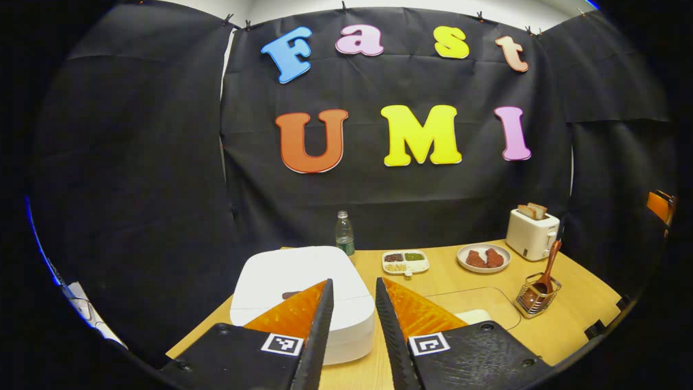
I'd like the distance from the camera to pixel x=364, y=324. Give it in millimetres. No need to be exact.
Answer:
The depth is 264 millimeters.
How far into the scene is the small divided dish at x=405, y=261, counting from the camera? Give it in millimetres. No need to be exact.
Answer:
That's 714 millimeters.
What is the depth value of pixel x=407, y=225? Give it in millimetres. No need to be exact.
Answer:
Approximately 906 millimeters.
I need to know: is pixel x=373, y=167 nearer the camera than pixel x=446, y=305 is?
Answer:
no
